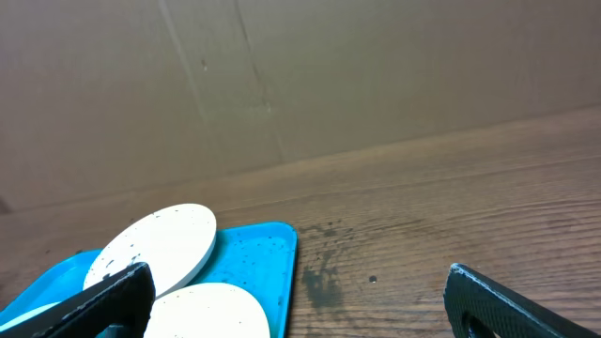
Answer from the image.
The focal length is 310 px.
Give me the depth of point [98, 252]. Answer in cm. 49.4cm
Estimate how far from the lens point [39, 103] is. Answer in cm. 67.7cm
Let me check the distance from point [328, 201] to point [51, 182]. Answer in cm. 75.6cm
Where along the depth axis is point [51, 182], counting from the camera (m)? 0.783m
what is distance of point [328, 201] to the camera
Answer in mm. 470mm
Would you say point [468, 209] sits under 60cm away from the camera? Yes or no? yes
